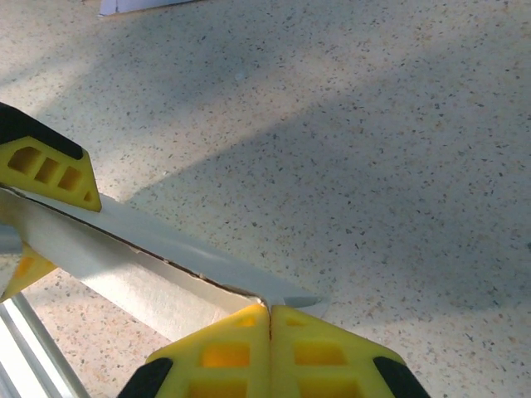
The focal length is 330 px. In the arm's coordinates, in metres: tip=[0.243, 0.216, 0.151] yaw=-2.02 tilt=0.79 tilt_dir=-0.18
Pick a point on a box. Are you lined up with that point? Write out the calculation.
Box: at (150, 274)
Spot straight below the gripper: (322, 309)
Offset right in the picture ≈ -0.044 m
Offset up in the picture ≈ 0.014 m
Picture right, in the arm's axes = (cos(yaw), sin(yaw)) = (cos(-2.02), sin(-2.02)) = (-0.434, -0.901)
Picture up, in the arm's axes = (-sin(yaw), cos(yaw)) = (0.901, -0.434)
Move = offset right × picture right + offset up × picture up = -0.044 × (-0.434, -0.901) + 0.014 × (0.901, -0.434) = (0.032, 0.034) m
New position = tip + move = (0.243, 0.216) + (0.032, 0.034) = (0.275, 0.250) m
Distance to move = √(0.032² + 0.034²) = 0.047 m
Lined up (within 0.02 m)? 0.047 ≥ 0.02, so no
